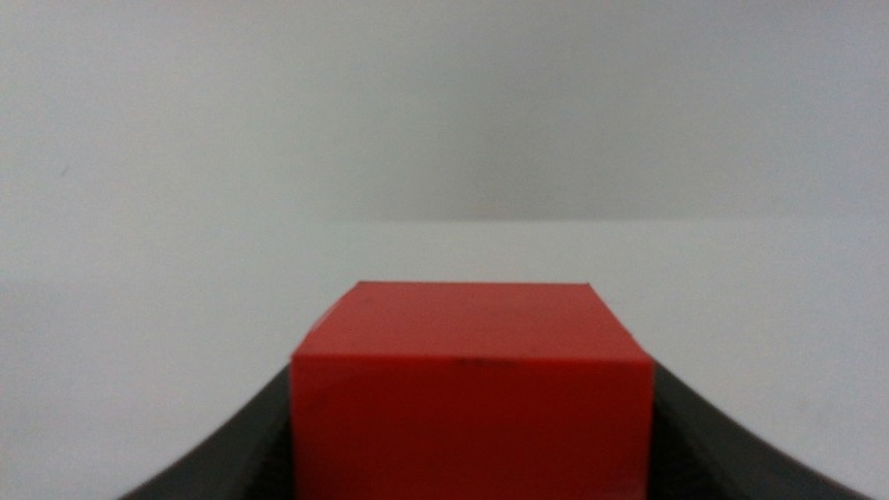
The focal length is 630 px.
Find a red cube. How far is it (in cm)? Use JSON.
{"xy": [474, 384], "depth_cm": 9.4}
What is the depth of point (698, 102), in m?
0.195
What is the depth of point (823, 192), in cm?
19.6
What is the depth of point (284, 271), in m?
0.199
